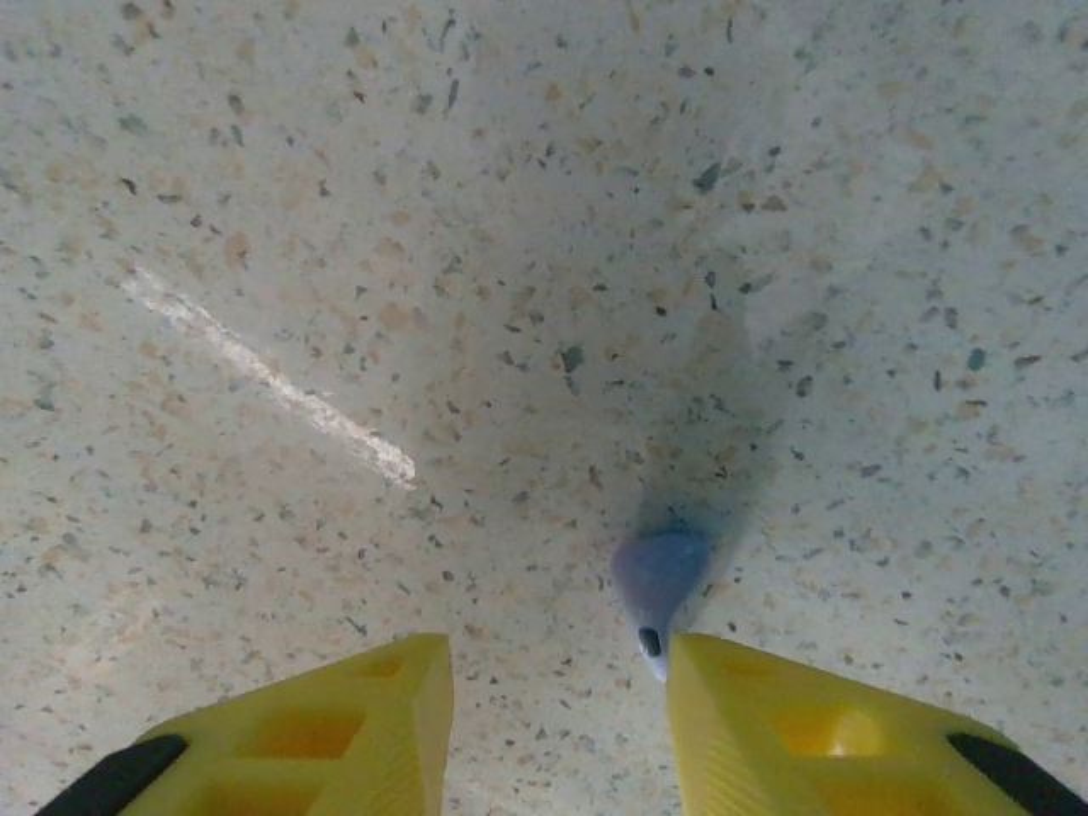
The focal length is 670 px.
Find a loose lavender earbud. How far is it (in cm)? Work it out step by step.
Position in the image: (658, 582)
Edges: (610, 574), (685, 603)
Size in pixels = sqrt((685 - 610)^2 + (603 - 574)^2) = 80 px
Physical size: about 1.3 cm
Depth = focal length * physical size / size in pixels = 670 * 1.3 / 80 = 10.9 cm
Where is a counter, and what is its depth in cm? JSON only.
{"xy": [340, 204], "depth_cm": 9.2}
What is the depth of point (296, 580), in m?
0.122
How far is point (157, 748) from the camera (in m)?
0.061
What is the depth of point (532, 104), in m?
0.085
